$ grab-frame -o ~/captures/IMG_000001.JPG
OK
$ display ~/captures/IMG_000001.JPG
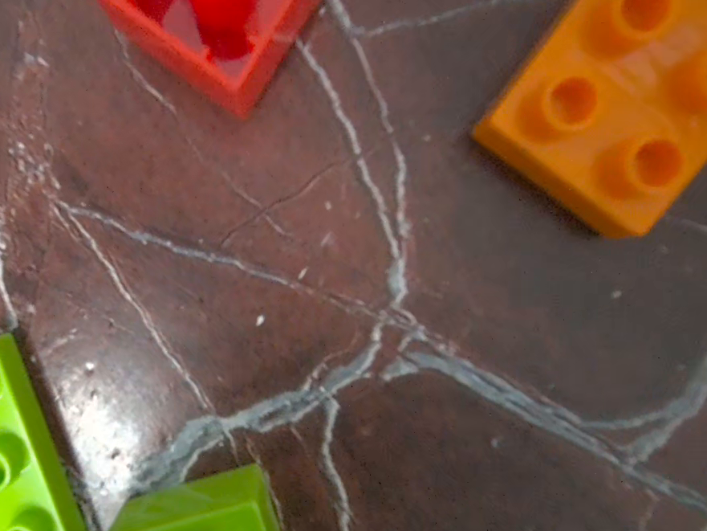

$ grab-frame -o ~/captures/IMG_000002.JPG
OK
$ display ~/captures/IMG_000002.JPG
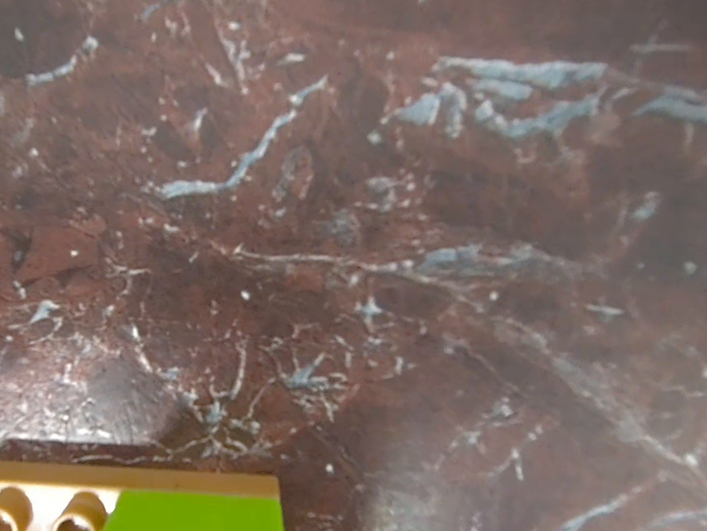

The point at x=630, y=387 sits 4.9 inches from the camera.
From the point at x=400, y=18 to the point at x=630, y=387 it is 3.1 inches.
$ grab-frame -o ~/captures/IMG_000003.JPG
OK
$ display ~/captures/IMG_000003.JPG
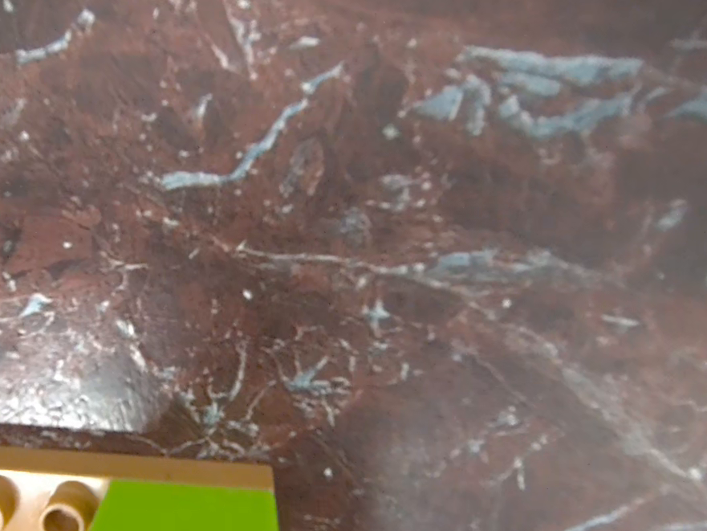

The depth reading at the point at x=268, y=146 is 4.0 inches.
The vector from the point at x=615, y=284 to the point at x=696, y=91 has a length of 1.2 inches.
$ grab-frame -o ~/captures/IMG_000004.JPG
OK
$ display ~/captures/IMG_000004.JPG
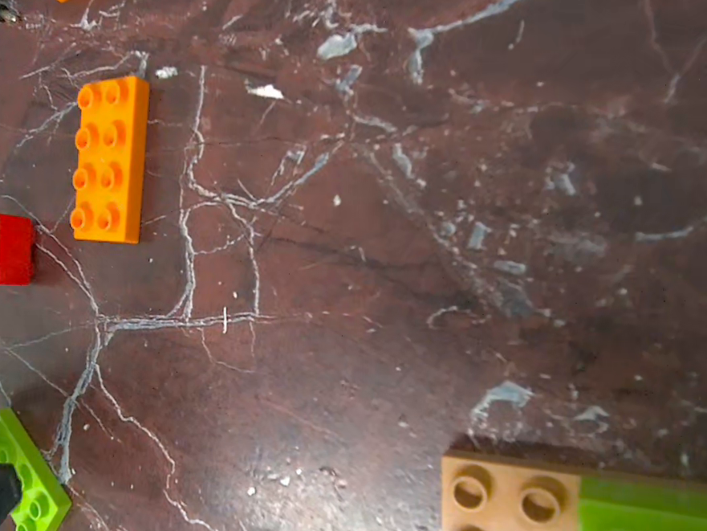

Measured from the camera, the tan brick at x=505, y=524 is 6.3 inches away.
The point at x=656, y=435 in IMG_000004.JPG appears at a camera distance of 6.3 inches.
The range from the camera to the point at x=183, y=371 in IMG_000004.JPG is 8.2 inches.
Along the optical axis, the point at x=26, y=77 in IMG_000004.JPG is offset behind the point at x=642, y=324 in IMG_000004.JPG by 3.5 inches.
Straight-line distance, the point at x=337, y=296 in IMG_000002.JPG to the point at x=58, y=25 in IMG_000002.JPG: 2.9 inches.
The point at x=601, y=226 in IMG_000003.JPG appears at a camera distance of 4.5 inches.
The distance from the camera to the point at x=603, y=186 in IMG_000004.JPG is 6.6 inches.
